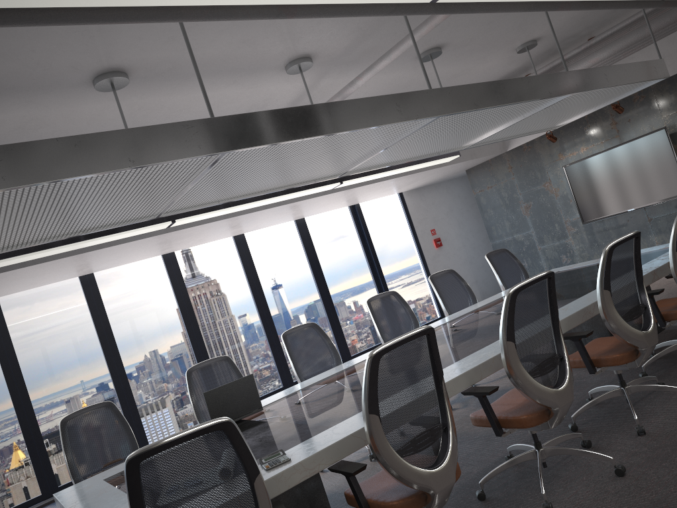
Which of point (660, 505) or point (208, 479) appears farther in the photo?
point (660, 505)

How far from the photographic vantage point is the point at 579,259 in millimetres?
9347

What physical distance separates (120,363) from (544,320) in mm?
6175

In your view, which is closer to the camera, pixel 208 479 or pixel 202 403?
pixel 208 479

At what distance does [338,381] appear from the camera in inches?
172

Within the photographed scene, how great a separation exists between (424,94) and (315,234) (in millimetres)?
6085

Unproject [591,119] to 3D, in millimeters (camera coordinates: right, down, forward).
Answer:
(3704, -1971, 8610)

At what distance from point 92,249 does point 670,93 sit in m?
7.35

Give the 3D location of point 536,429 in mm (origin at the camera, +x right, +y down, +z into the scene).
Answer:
(1107, 983, 3289)

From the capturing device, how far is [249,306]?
8995mm

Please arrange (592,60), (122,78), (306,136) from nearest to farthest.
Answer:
1. (306,136)
2. (122,78)
3. (592,60)

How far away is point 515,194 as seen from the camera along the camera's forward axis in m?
10.0

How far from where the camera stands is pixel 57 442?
7.27 meters

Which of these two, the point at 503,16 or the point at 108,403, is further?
the point at 503,16

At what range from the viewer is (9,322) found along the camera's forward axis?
23.9 feet

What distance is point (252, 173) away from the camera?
389cm

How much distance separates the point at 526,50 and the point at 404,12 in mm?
4178

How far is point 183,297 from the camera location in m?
8.47

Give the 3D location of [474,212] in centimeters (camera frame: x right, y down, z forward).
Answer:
(276, -84, 1190)

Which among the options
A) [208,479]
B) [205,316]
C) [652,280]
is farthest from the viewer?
[205,316]

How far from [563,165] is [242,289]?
17.5 feet

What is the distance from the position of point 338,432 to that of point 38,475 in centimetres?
578

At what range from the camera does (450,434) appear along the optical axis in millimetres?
2728
